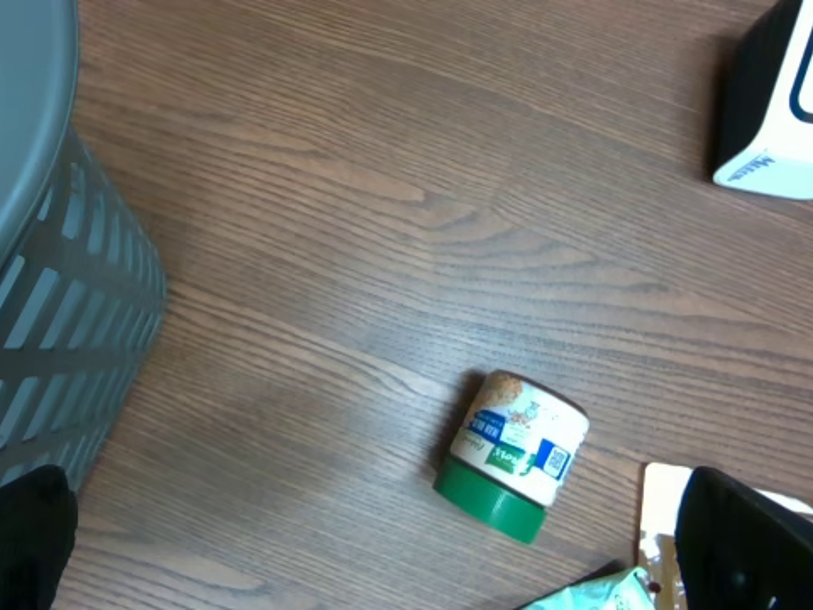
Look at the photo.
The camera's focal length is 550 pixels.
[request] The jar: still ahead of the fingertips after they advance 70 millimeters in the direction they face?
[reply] yes
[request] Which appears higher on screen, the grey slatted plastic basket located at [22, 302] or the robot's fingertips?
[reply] the grey slatted plastic basket located at [22, 302]
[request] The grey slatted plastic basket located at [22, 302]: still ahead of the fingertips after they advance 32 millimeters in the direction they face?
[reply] yes
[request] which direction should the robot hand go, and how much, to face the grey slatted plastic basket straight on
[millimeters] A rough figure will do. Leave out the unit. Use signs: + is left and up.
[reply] (+92, +5)
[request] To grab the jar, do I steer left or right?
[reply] right
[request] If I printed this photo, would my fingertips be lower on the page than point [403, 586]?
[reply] no
